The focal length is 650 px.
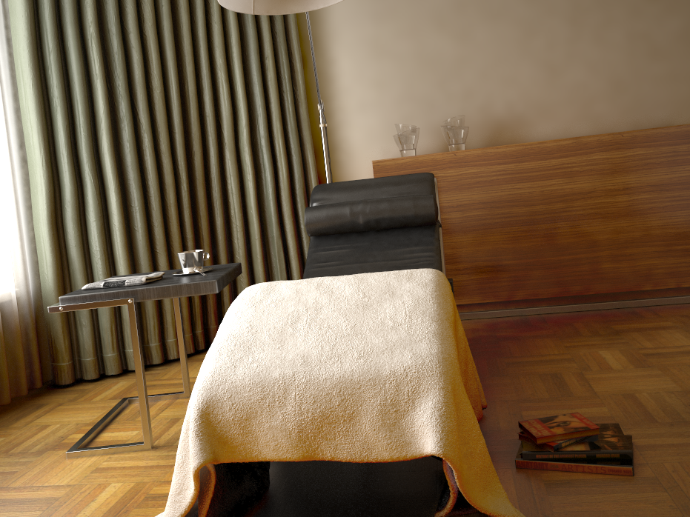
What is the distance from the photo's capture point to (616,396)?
2.17m

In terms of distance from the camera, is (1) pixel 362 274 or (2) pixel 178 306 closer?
(1) pixel 362 274

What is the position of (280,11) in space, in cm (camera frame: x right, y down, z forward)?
(-23, -88, 228)

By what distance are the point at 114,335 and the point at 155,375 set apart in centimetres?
27

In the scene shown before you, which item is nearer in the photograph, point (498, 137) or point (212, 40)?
point (212, 40)

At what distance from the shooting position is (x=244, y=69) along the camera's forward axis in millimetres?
3557

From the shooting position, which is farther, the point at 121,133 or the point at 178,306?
the point at 121,133

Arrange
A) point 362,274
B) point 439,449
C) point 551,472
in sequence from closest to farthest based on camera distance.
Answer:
point 439,449 → point 551,472 → point 362,274

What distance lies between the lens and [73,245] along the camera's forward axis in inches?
118

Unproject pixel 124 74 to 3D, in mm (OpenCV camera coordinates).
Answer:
(-1062, -884, 3079)

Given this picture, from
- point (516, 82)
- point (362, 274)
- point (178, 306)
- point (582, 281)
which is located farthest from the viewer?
point (516, 82)

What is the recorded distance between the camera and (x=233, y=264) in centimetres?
257

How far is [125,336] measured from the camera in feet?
10.3

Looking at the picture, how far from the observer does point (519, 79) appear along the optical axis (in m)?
3.73

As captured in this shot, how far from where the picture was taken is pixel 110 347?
308 cm

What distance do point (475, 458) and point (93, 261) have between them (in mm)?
2194

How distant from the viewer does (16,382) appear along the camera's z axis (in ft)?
9.23

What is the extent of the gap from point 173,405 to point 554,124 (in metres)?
2.58

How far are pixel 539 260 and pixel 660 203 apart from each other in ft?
2.16

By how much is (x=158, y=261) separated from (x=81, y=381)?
2.14 ft

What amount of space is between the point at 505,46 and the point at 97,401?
9.32ft

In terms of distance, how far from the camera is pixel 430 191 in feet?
9.40

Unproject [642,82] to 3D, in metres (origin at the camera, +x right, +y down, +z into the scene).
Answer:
(1.68, -0.99, 3.64)
